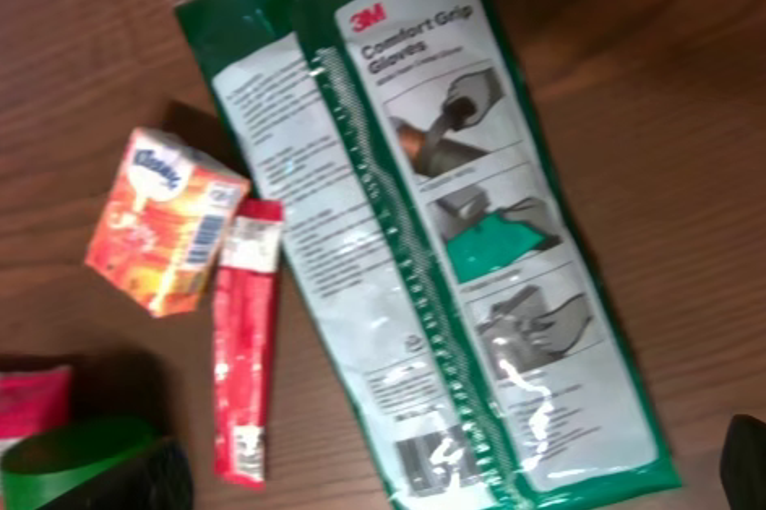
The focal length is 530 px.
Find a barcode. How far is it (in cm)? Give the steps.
Pixel: (438, 462)
Opposite edges: (406, 471), (472, 453)
Apparent size = sqrt((472 - 406)^2 + (471 - 453)^2) = 68 px
True size: about 3.5 cm
Distance = focal length * true size / apparent size = 530 * 3.5 / 68 = 27.3 cm
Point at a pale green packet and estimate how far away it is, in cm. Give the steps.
Pixel: (367, 82)
Opposite edges: (305, 299), (556, 188)
Apparent size = sqrt((556 - 305)^2 + (299 - 188)^2) = 274 px
True size: about 12.8 cm
Distance = focal length * true size / apparent size = 530 * 12.8 / 274 = 24.8 cm
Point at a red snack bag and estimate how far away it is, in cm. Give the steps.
Pixel: (247, 275)
Opposite edges: (214, 340), (272, 344)
Apparent size = sqrt((272 - 214)^2 + (344 - 340)^2) = 58 px
True size: about 2.9 cm
Distance = focal length * true size / apparent size = 530 * 2.9 / 58 = 26.5 cm
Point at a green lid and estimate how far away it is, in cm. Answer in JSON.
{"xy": [64, 455], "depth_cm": 24.9}
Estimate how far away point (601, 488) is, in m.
0.247
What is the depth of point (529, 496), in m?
0.252
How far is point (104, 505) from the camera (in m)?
0.073
